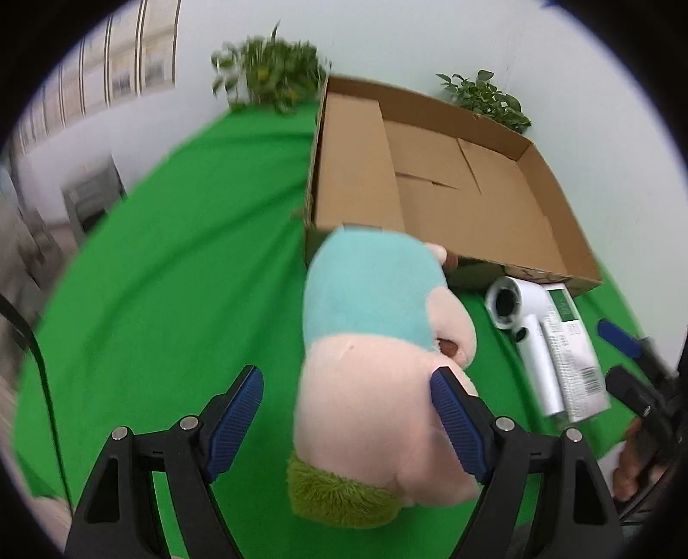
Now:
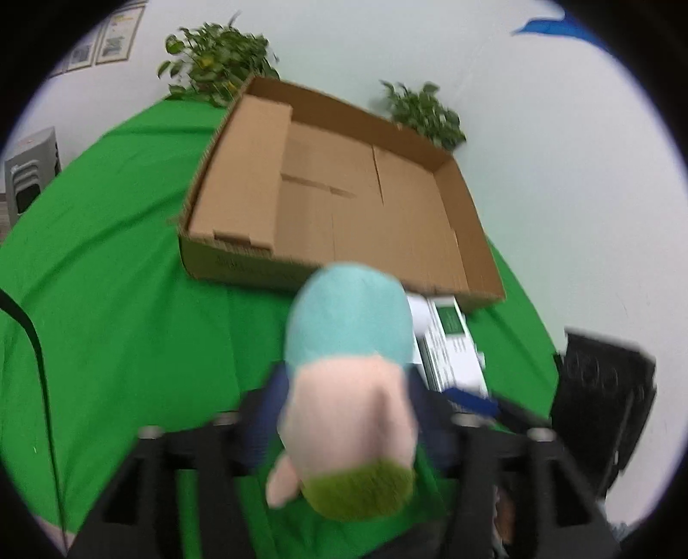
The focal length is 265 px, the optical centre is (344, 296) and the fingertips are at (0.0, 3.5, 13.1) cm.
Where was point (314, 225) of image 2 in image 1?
[425, 217]
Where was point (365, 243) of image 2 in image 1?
[473, 233]
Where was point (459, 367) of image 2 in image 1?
[577, 351]
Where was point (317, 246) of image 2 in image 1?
[431, 234]
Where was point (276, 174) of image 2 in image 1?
[388, 166]
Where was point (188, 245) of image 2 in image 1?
[314, 237]
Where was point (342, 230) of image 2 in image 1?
[451, 221]
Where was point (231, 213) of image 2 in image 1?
[354, 205]
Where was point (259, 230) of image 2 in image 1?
[387, 220]
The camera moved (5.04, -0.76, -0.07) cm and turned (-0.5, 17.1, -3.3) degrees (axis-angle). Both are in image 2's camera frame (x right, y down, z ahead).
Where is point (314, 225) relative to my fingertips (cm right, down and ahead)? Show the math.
Same point in image 1: (425, 217)
Lens distortion: too large to triangulate
Estimated depth ~ 32.8 cm
Right of the camera ~ -3.9 cm
Down from the camera ~ -9.1 cm
From the fingertips = (right, down, depth) - fingertips = (-3.9, -9.1, 32.8) - (0.0, 3.5, 13.1) = (-3.9, -12.6, 19.7) cm
Between the fingers? no
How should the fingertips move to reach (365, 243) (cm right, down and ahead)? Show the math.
Same point in image 1: (473, 233)
Lens distortion: too large to triangulate
Estimated depth ~ 36.0 cm
Right of the camera ~ 2.8 cm
Down from the camera ~ -7.4 cm
From the fingertips = (right, down, depth) - fingertips = (2.8, -7.4, 36.0) - (0.0, 3.5, 13.1) = (2.8, -10.9, 22.9) cm
Between the fingers? no
